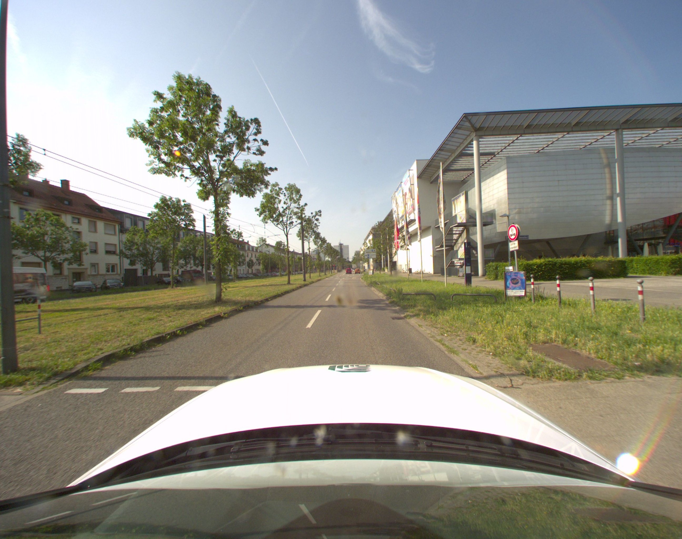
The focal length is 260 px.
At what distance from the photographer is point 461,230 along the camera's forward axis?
32.6 metres

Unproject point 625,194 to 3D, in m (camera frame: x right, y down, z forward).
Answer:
(31.19, -8.15, 28.50)

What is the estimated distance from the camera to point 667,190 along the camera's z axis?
29.7 metres

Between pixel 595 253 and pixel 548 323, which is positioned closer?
pixel 548 323

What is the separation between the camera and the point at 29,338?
579 cm

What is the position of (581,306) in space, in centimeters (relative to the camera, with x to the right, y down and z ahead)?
(623, 101, 674)

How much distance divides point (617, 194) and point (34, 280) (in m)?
54.4

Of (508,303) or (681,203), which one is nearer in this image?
(508,303)

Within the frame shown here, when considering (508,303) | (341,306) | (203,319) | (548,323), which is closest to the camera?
(548,323)

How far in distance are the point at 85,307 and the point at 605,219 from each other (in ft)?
151

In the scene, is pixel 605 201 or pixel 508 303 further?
pixel 605 201

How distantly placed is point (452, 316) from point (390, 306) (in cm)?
363

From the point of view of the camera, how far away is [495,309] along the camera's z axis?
7310mm

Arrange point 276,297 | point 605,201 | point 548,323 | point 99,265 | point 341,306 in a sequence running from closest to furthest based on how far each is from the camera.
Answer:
point 548,323
point 341,306
point 276,297
point 605,201
point 99,265

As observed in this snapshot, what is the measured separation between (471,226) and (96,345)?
34.4 m

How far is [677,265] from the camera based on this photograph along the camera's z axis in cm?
1830

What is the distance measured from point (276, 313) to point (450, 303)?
6301mm

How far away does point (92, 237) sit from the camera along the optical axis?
3754cm

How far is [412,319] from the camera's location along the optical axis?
25.1 ft

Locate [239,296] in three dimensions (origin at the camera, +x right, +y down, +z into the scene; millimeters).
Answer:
(-5853, 1558, 14040)

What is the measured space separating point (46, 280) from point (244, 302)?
60.4 feet

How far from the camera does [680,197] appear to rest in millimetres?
29889

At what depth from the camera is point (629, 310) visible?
5915mm
